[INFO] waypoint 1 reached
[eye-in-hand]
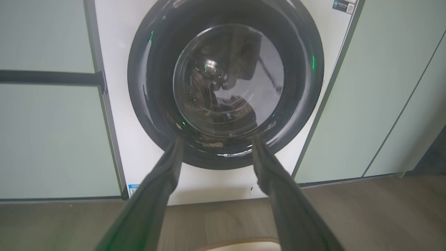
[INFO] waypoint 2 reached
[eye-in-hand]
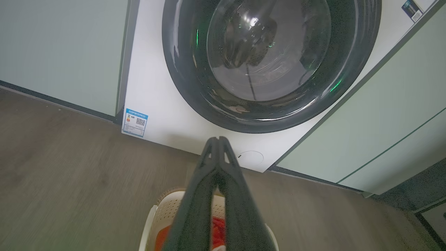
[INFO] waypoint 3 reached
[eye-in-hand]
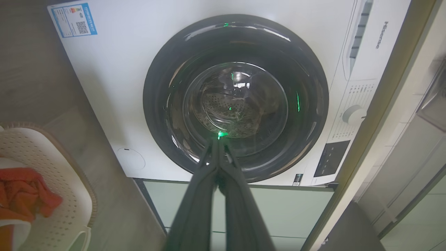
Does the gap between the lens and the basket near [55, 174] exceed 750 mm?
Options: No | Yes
No
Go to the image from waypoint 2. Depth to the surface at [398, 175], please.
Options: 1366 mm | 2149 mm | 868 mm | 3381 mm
868 mm
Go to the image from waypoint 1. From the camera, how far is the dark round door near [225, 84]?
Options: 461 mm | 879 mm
461 mm
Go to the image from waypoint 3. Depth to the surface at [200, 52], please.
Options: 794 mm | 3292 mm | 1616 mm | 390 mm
390 mm
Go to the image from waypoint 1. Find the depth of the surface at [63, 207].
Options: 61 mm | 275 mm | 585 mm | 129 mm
585 mm
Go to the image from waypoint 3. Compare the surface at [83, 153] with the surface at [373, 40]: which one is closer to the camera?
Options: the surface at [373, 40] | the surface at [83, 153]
the surface at [373, 40]
